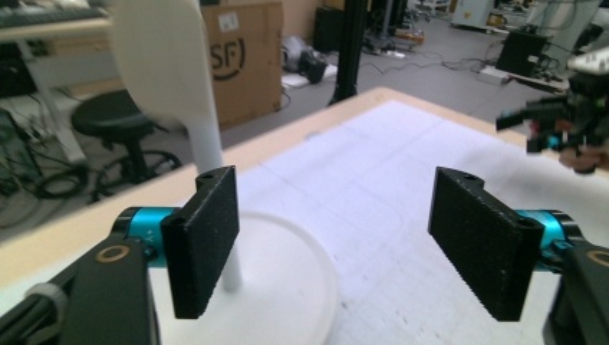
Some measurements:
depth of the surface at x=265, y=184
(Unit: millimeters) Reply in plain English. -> The surface at x=265, y=184 has a depth from the camera of 458 mm.
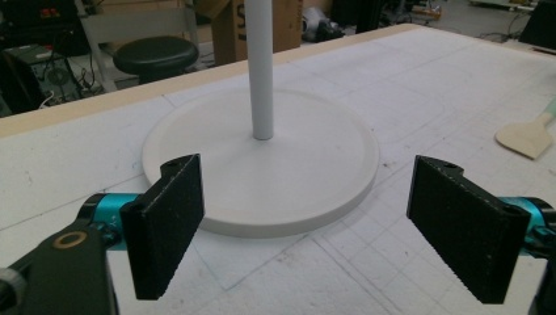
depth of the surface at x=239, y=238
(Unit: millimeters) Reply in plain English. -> The surface at x=239, y=238 has a depth from the camera of 182 mm.
